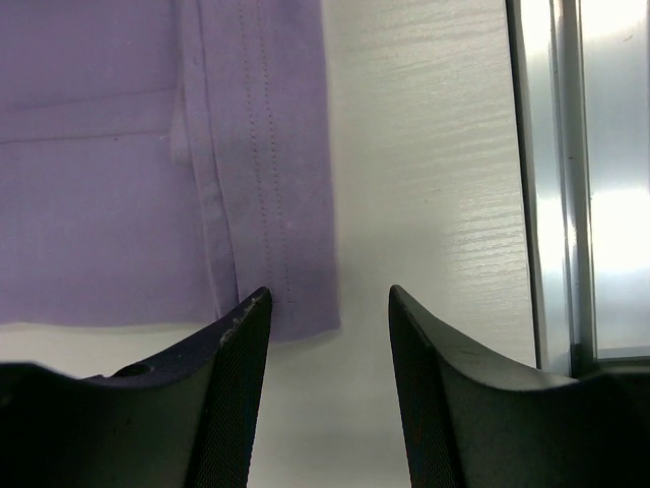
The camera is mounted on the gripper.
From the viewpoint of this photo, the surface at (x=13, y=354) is 21.2 cm away.
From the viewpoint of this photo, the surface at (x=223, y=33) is 14.5 cm away.
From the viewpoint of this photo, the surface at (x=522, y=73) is 14.2 cm away.
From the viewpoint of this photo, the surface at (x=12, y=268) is 19.7 cm away.
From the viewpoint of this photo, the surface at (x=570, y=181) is 14.6 cm away.
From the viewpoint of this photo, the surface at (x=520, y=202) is 15.1 cm away.
